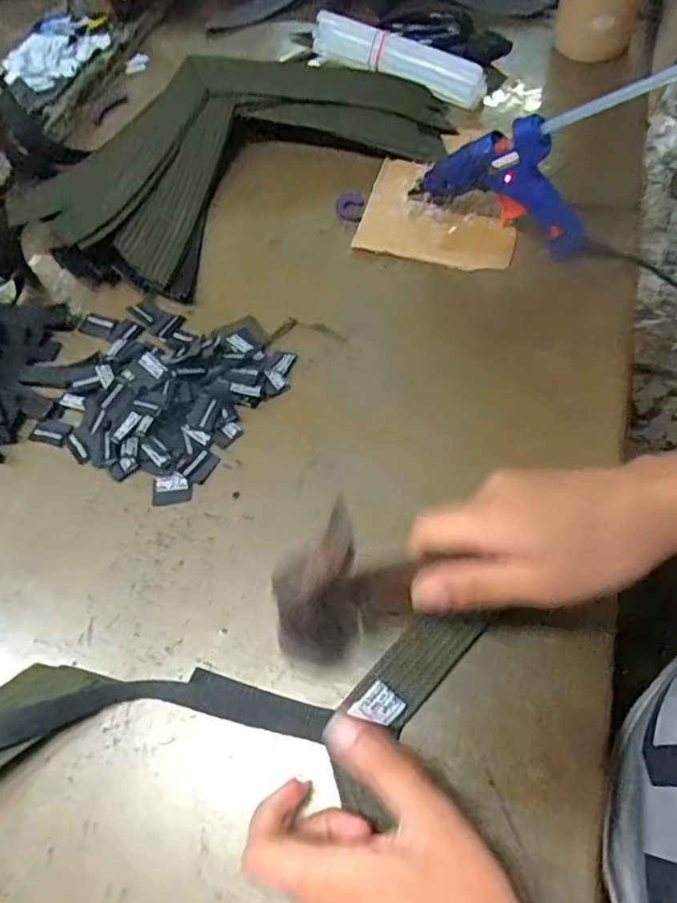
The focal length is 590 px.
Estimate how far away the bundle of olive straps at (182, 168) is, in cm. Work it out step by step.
Opposite edges: (63, 266), (388, 75)
Physical span ≈ 32.0 cm
Apparent span = √((388 − 63)² + (266 − 75)²) = 377 px
Depth = focal length × physical span / apparent span = 590 × 32.0 / 377 = 50.1 cm
